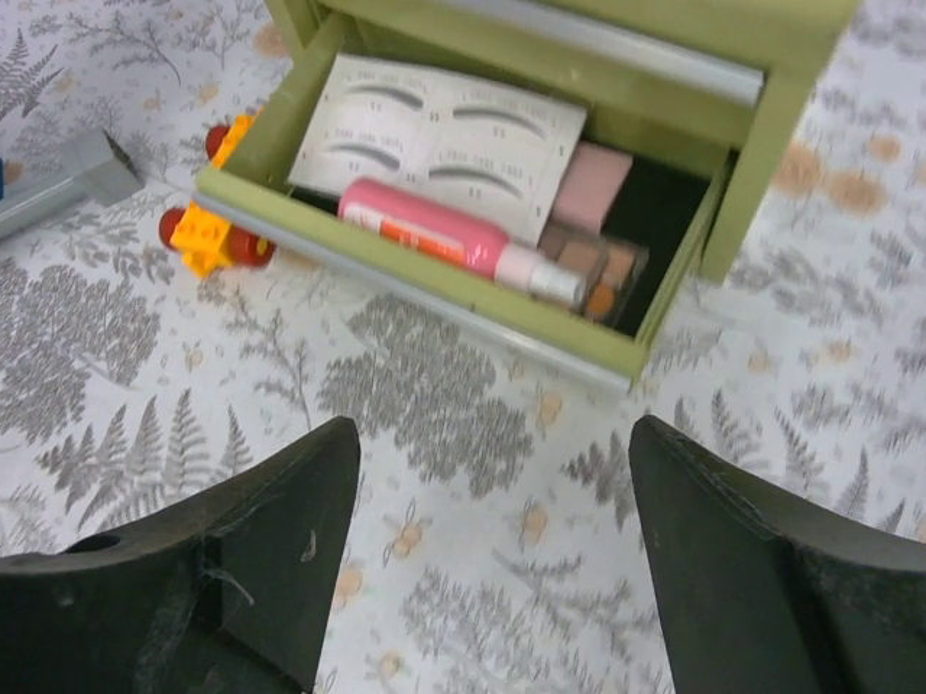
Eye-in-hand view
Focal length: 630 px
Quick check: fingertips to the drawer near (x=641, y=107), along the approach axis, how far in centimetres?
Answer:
Close to 18.4 centimetres.
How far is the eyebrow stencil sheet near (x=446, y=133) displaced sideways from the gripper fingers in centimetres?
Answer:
I'd say 2.6 centimetres to the left.
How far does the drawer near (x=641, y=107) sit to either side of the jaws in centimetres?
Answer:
Roughly 6.6 centimetres to the right.
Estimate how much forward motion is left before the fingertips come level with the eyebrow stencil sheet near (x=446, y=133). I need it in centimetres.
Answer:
21.7 centimetres in the pointing direction.
